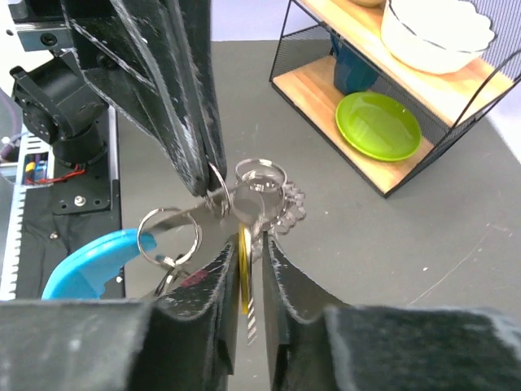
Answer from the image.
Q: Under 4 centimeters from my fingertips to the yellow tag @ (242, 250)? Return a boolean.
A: true
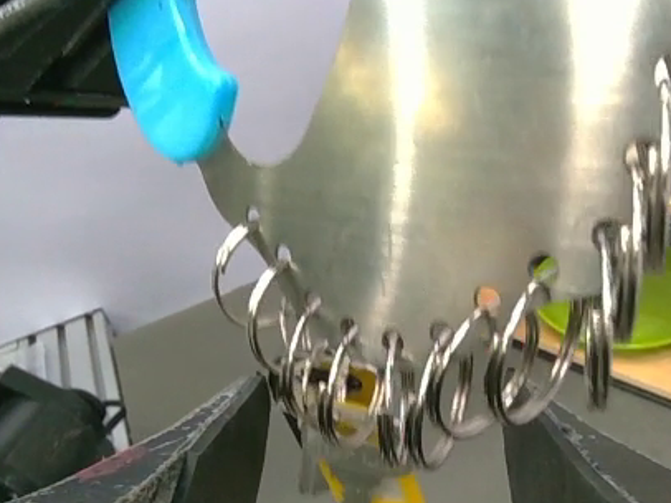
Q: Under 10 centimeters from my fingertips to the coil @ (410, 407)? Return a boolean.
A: true
